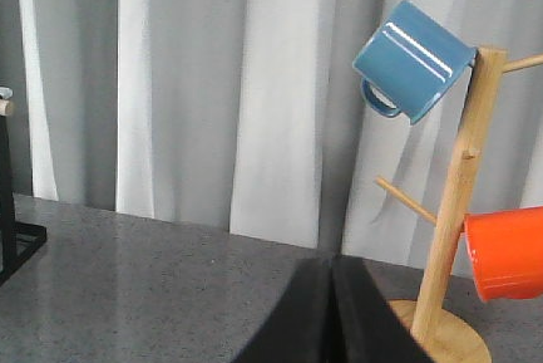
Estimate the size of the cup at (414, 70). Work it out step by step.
Actual span ≈ 6.6 cm
Endpoints: (371, 37), (443, 93)
Span in the image = √((443 − 371)² + (93 − 37)²) = 91 px
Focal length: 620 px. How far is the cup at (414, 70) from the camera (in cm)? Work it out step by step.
Depth = focal length × actual span ÷ span in the image = 620 × 6.6 ÷ 91 = 45.0 cm
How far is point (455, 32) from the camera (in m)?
0.58
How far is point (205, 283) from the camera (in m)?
0.63
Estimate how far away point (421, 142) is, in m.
0.63
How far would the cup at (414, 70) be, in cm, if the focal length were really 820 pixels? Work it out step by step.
Depth = focal length × actual span ÷ span in the image = 820 × 6.6 ÷ 91 = 59.5 cm
